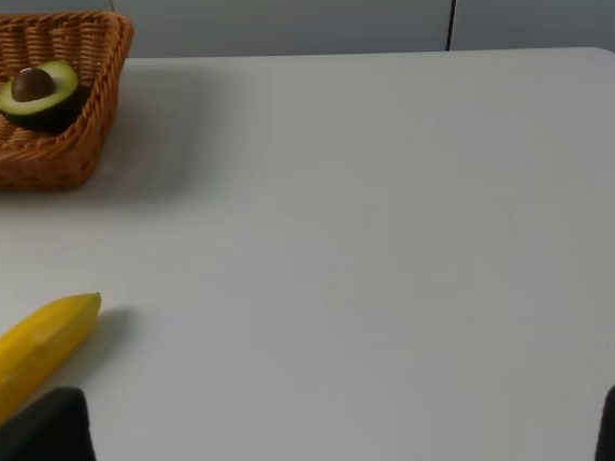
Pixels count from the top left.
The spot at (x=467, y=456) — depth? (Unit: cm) 37.3 centimetres
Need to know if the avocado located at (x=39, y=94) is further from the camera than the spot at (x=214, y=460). yes
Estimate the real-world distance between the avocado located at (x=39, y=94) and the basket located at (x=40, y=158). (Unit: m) 0.093 metres
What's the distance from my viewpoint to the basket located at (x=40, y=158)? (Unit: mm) 473 millimetres
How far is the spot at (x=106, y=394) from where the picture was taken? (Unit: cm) 40.9 centimetres
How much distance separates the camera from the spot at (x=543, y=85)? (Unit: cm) 61.4 centimetres
